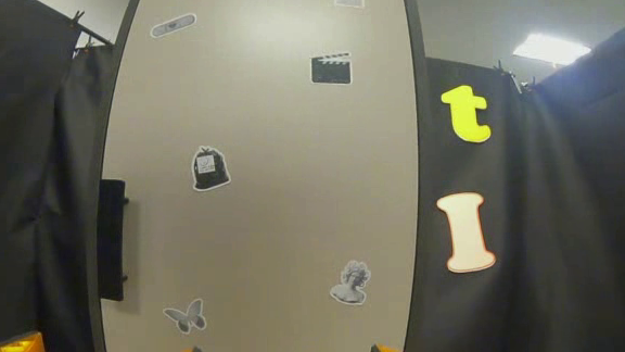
### From this vantage point, how far off is the spot at (254,195)?
[A] 13.7 inches [B] 20.0 inches [C] 9.4 inches [D] 6.5 inches
A

### Note to self: check how much farther the spot at (492,138) is from the camera than the spot at (181,125).
[A] 6.1 inches [B] 25.4 inches [C] 3.0 inches [D] 12.4 inches
B

### camera to the spot at (63,95) distance pls
[A] 24.9 inches [B] 39.6 inches [C] 15.6 inches
B

### Give the 3D distance separating the spot at (181,125) and the spot at (492,138).
[A] 77.7 inches [B] 9.2 inches [C] 38.1 inches [D] 18.7 inches
C

